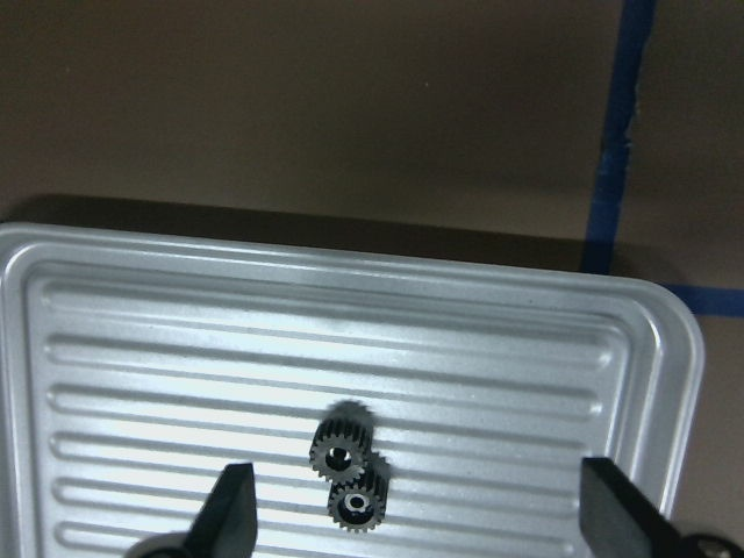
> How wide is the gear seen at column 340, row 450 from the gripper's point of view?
Approx. 2.0 cm
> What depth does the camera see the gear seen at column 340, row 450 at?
Approx. 20.0 cm
